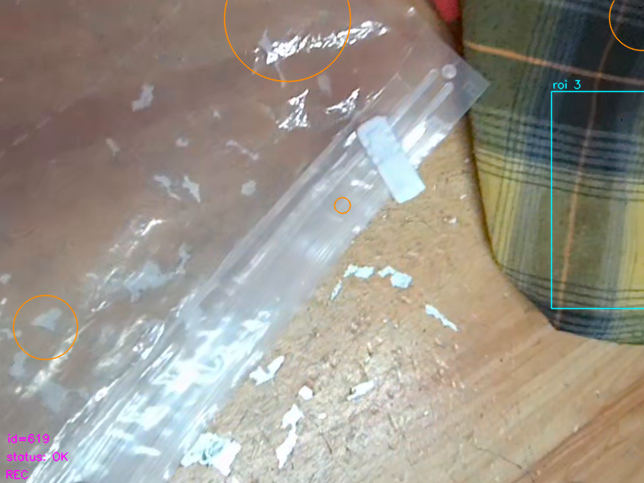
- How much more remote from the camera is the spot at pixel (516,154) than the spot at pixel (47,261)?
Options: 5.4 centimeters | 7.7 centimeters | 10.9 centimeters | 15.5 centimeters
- 5.4 centimeters
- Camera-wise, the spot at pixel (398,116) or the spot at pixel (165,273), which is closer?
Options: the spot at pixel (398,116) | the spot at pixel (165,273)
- the spot at pixel (165,273)
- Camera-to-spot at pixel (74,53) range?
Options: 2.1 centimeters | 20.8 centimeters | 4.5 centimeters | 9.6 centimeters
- 20.8 centimeters
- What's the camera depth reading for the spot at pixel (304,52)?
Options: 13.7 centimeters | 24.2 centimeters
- 24.2 centimeters
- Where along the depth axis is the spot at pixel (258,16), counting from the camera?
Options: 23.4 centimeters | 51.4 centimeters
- 23.4 centimeters
